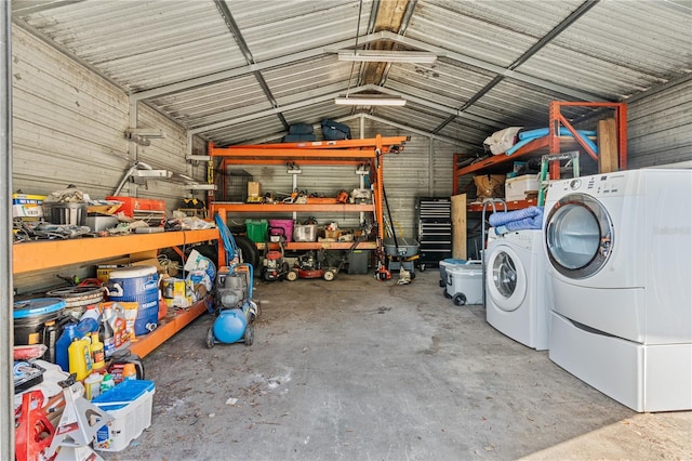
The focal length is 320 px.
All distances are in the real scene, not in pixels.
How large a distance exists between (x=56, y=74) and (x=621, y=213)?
470cm

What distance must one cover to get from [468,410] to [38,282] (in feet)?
11.8

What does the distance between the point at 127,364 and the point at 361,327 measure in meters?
2.12

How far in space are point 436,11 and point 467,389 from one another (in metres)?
3.87

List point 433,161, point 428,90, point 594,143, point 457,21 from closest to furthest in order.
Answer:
point 457,21 < point 594,143 < point 428,90 < point 433,161

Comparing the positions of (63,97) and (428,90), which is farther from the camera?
(428,90)

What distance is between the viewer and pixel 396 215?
26.0ft

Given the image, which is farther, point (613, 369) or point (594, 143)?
point (594, 143)

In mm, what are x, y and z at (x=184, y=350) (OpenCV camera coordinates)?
(-1418, 1048, 2818)

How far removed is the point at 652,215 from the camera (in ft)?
6.38

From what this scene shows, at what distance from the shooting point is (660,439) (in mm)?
1708

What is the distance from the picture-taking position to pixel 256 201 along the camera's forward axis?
6488 mm

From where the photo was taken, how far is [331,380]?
2.31 meters

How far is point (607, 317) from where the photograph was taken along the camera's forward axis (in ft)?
6.82

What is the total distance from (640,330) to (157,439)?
281cm

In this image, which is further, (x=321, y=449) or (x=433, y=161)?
(x=433, y=161)

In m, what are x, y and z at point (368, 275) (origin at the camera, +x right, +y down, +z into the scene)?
(0.45, 0.92, 6.57)

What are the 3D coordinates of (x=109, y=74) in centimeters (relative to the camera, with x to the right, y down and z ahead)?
(-265, -176, 361)

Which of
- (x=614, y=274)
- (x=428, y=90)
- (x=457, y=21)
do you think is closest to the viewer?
(x=614, y=274)

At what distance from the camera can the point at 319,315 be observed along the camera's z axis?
12.7 ft

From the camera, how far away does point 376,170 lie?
642cm

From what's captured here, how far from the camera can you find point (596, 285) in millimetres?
2123

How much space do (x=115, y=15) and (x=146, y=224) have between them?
1795mm
